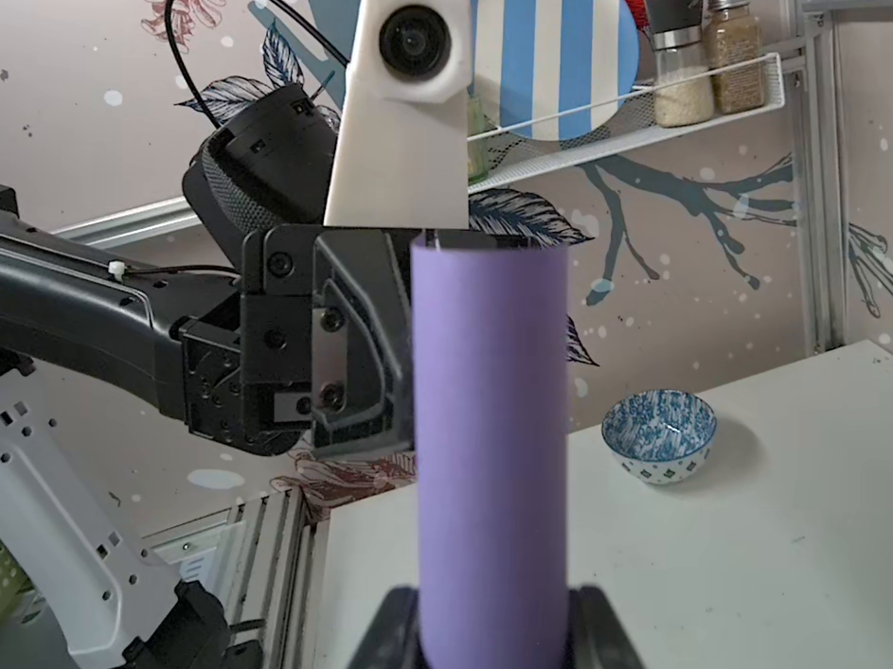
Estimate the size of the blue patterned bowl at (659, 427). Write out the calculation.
Actual size ≈ 11.2 cm
Edge pixels: (620, 463), (707, 403)
Size in pixels = sqrt((707 - 620)^2 + (463 - 403)^2) = 106 px
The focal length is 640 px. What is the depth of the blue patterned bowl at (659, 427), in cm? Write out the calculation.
Depth = focal length * actual size / size in pixels = 640 * 11.2 / 106 = 67.6 cm
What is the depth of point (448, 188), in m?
0.216
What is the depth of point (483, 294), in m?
0.076
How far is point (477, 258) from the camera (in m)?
0.075
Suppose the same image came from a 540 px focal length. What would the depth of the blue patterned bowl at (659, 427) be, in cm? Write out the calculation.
Depth = focal length * actual size / size in pixels = 540 * 11.2 / 106 = 57.1 cm
